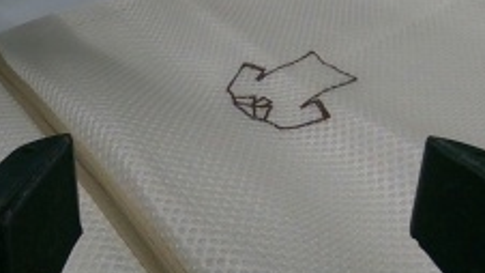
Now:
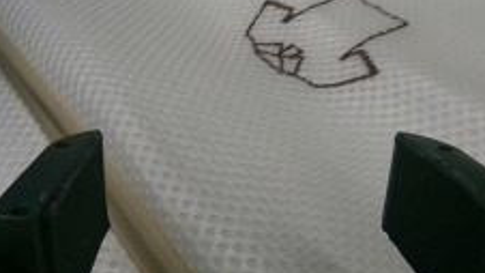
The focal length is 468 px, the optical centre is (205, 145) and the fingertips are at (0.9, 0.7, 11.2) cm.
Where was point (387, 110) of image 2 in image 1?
[336, 145]
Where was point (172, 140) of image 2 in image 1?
[168, 169]
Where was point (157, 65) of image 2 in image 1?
[156, 113]
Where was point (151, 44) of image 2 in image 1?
[151, 97]
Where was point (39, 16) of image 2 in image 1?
[63, 78]
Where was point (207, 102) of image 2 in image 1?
[193, 140]
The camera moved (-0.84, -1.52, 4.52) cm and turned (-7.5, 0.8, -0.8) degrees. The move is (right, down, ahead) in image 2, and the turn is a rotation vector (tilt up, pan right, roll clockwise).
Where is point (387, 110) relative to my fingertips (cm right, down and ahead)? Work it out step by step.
Match in image 1: (336, 145)
Lens distortion: small
Without the rotation = (336, 145) rotated by (7.5, -0.8, 0.8) degrees = (330, 85)
Parallax in x = 330 - 387 = -57 px
Pixels from centre = 330 - 205 = 125 px
Depth = (focal length * move right - pixels from centre * move ahead) / parallax = (468 * (-0.84) - 125 * 4.52) / (-57) = (-393.12 - 565) / (-57) = -958.12 / (-57) = 16.8 cm
Right of the camera = (x - centre x) * depth / focal length = (387 - 205) * 16.8 / 468 = 6.5 cm
Down from the camera = (y - centre y) * depth / focal length = (110 - 145) * 16.8 / 468 = -1.3 cm
From the fingertips = (right, down, depth) - fingertips = (6.5, -1.3, 16.8) - (0.9, 0.7, 11.2) = (5.6, -2.0, 5.6) cm
Is that point where the fingertips would close? no
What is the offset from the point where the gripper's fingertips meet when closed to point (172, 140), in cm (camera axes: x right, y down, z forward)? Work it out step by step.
Match in image 1: (168, 169)
Lens distortion: small
Without the rotation = (168, 169) rotated by (7.5, -0.8, 0.8) degrees = (161, 107)
Parallax in y = 107 - 140 = -33 px
Pixels from centre = 107 - 145 = -38 px
Depth = (focal length * move down - pixels from centre * move ahead) / parallax = (468 * (-1.52) - (-38) * 4.52) / (-33) = (-711.36 - (-171.76)) / (-33) = -539.6 / (-33) = 16.4 cm
Right of the camera = (x - centre x) * depth / focal length = (172 - 205) * 16.4 / 468 = -1.2 cm
Down from the camera = (y - centre y) * depth / focal length = (140 - 145) * 16.4 / 468 = -0.2 cm
From the fingertips = (right, down, depth) - fingertips = (-1.2, -0.2, 16.4) - (0.9, 0.7, 11.2) = (-2.1, -0.9, 5.2) cm
Is that point where the fingertips would close? no
